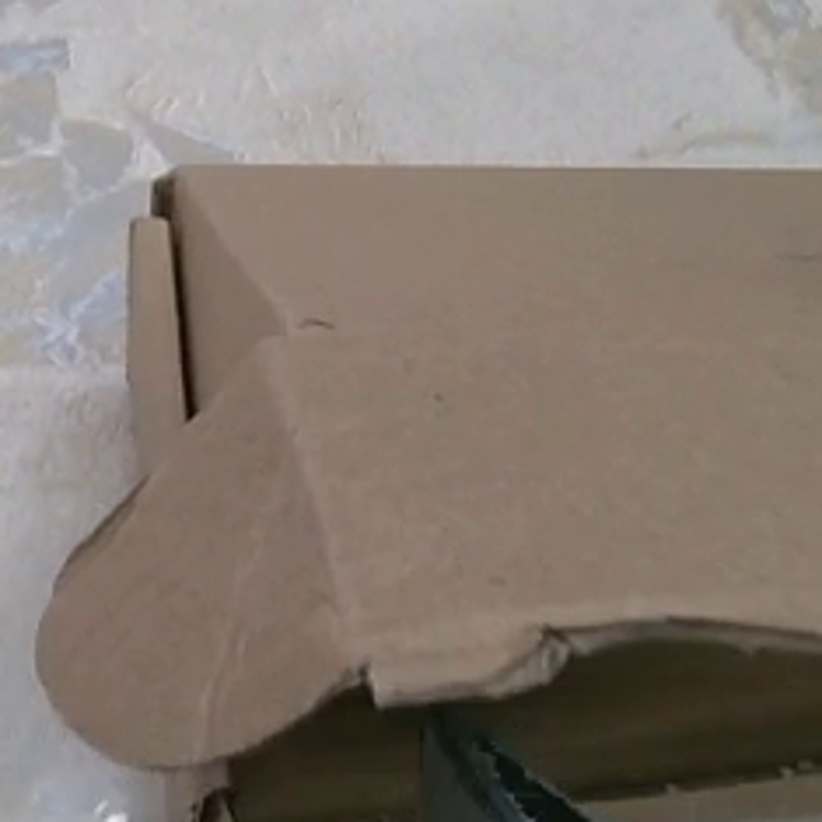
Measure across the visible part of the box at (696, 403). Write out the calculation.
Actual size: about 9.9 cm
Endpoints: (696, 173), (696, 785)
Apparent size = 785 - 173 = 612 px
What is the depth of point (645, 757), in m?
0.228
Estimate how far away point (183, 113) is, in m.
0.283
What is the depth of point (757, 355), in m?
0.136
